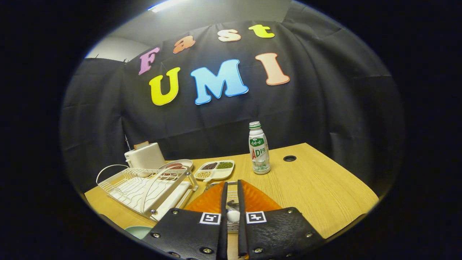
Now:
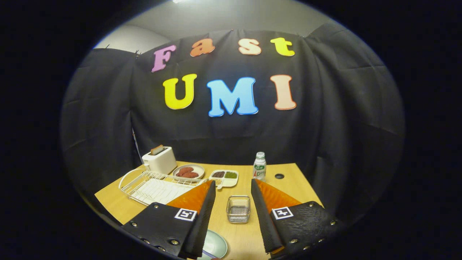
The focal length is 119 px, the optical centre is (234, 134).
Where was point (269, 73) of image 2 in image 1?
[253, 54]
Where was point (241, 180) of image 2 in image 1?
[238, 169]
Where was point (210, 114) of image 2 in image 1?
[197, 102]
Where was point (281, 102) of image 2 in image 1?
[272, 77]
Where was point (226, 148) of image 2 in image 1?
[220, 138]
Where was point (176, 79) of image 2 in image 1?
[160, 76]
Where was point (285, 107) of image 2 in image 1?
[278, 82]
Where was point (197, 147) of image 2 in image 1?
[188, 141]
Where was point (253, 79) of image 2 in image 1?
[237, 60]
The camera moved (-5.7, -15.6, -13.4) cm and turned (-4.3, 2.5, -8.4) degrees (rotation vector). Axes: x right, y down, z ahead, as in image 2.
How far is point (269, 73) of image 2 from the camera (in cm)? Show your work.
Same point in image 1: (253, 54)
Lens distortion: too large to triangulate
Depth by eye ≈ 70.9 cm
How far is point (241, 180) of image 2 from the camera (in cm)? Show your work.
Same point in image 1: (238, 169)
Lens distortion: too large to triangulate
Depth by eye ≈ 59.1 cm
